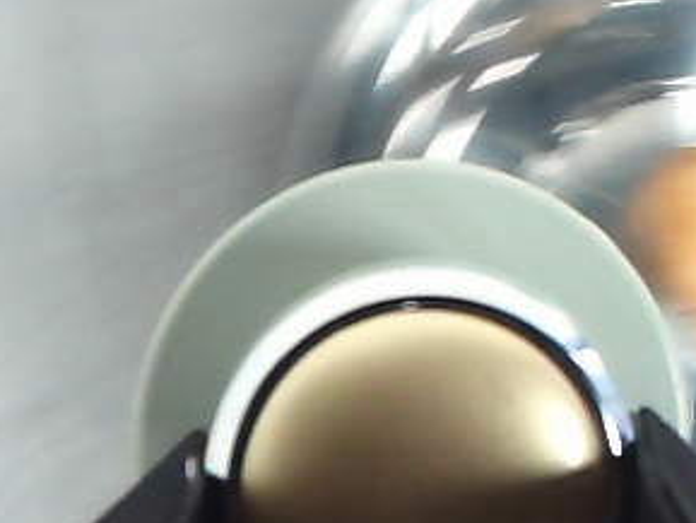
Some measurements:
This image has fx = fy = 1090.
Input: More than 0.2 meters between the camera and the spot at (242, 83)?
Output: Yep
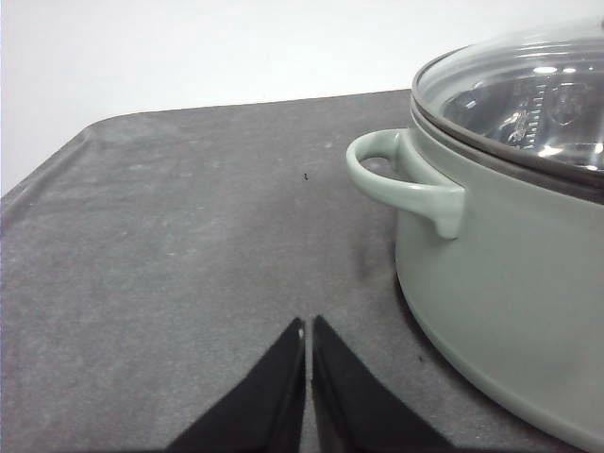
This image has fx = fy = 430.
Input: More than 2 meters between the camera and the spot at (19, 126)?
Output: Nope
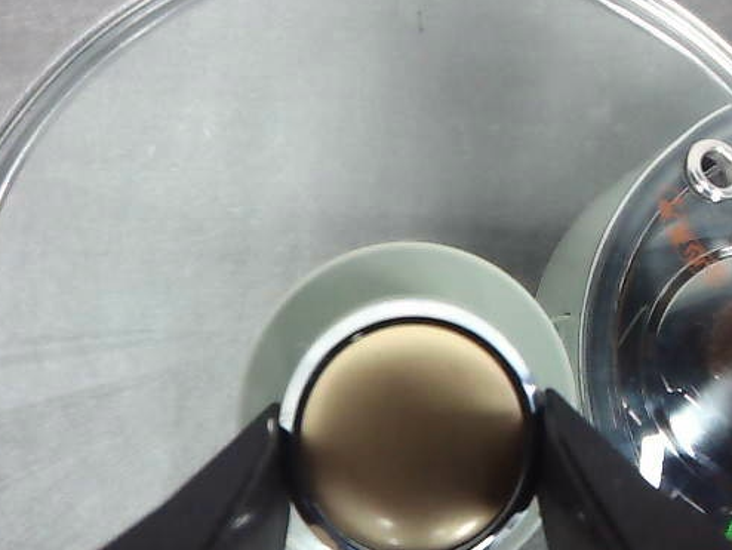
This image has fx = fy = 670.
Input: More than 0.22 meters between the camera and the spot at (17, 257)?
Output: Yep
